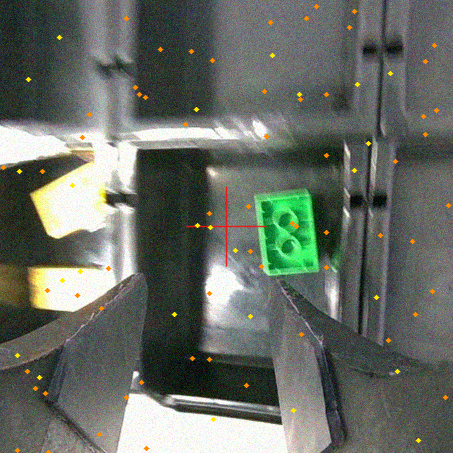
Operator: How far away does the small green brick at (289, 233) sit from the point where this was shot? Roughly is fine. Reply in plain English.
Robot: About 23 cm.
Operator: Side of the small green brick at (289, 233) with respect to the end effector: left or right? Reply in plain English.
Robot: Right.
